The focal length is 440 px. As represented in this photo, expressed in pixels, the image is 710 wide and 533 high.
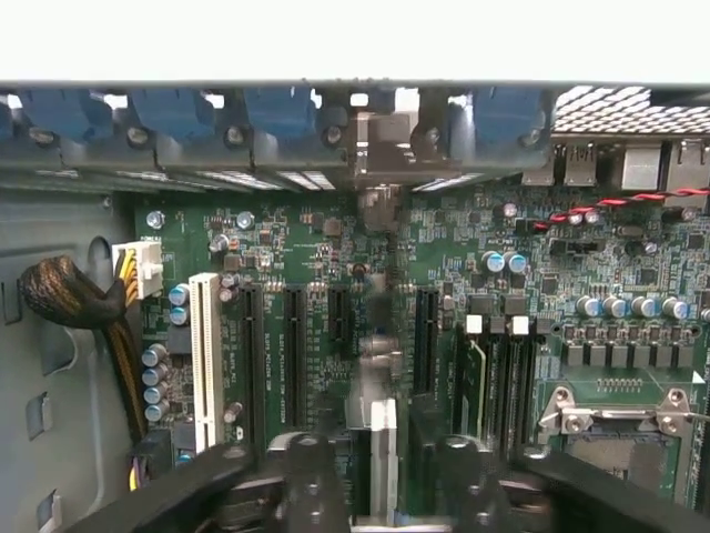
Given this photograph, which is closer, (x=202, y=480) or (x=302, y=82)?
(x=302, y=82)

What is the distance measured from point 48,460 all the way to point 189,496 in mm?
116

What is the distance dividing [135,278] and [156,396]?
6.2 centimetres

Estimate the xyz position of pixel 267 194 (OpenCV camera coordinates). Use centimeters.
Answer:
(-3.9, -3.5, 20.0)

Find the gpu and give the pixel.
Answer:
(383, 439)

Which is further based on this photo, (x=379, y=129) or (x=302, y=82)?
(x=379, y=129)

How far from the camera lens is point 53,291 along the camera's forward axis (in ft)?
0.45

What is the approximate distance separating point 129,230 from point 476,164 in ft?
0.59

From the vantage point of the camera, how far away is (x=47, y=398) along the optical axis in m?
0.16

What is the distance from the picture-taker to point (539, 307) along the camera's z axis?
207 mm

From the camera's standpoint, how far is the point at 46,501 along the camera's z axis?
0.16 m

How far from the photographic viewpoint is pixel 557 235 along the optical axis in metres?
0.20

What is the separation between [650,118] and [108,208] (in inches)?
8.35

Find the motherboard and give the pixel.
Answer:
(277, 243)

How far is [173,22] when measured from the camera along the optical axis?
4.8cm

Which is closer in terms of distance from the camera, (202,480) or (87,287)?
(202,480)

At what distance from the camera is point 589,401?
0.21 meters

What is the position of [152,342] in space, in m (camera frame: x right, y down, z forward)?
(-0.097, 0.034, 0.210)

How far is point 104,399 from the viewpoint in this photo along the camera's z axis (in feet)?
0.63
